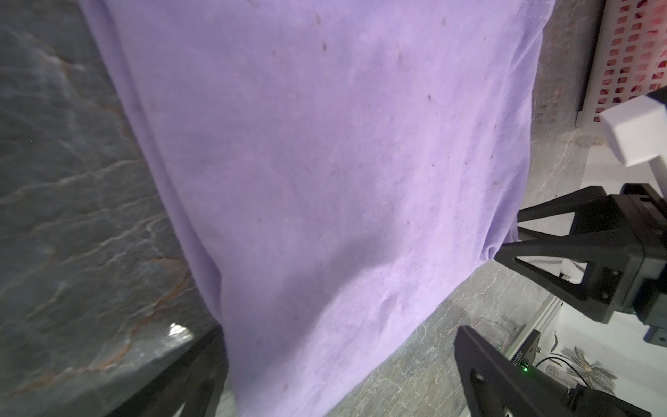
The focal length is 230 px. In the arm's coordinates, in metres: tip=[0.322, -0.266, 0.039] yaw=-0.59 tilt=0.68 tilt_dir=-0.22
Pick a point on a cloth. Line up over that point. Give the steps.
Cloth: at (332, 125)
Where the gripper would land: (317, 315)
Error right in the picture ~ 0.005 m
Error up in the picture ~ 0.078 m
Picture right, in the arm's axes = (cos(yaw), sin(yaw)) = (cos(-0.59), sin(-0.59)) = (0.831, -0.556)
Picture up, in the arm's axes = (-sin(yaw), cos(yaw)) = (0.556, 0.831)
Move = error right * picture right + error up * picture up = 0.005 * (0.831, -0.556) + 0.078 * (0.556, 0.831) = (0.048, 0.062) m
New position = tip + move = (0.322, -0.266) + (0.048, 0.062) = (0.370, -0.204) m
Distance to move = sqrt(0.048**2 + 0.062**2) = 0.078 m
Already lined up (within 0.02 m)? 0.078 >= 0.02, so no
